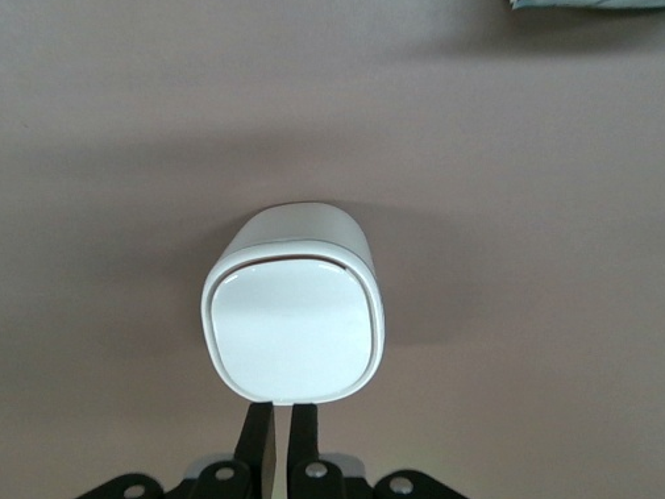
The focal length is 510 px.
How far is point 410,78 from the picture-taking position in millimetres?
437

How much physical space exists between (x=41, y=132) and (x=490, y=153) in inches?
16.17

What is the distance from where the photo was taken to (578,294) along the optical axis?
1.665ft

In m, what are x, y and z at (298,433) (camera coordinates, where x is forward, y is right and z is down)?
(0.132, -0.009, 0.048)

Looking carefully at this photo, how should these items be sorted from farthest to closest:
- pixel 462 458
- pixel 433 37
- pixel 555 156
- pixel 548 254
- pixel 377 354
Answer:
pixel 462 458 → pixel 548 254 → pixel 555 156 → pixel 433 37 → pixel 377 354

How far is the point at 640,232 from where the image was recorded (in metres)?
0.48

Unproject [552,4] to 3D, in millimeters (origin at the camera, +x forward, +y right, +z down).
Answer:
(391, 170, -189)

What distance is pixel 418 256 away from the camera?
1.625 ft

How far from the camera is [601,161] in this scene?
460 mm

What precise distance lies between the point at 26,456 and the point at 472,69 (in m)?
0.65

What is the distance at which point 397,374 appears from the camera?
1.786 feet

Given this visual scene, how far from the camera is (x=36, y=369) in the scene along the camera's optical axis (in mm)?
548

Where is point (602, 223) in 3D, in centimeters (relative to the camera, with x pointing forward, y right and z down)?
(48.1, 25.4, -2.5)

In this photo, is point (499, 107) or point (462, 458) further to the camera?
point (462, 458)

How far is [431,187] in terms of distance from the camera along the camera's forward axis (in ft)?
1.54

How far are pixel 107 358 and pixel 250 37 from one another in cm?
36.5

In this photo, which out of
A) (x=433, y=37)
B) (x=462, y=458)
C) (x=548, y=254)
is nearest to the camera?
(x=433, y=37)

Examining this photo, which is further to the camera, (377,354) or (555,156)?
(555,156)

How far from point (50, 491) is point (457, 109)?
64.2 cm

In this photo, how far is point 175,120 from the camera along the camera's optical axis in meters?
0.45

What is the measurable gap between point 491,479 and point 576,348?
0.19 meters

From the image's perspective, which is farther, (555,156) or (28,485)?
(28,485)

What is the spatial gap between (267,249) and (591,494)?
1.689 ft
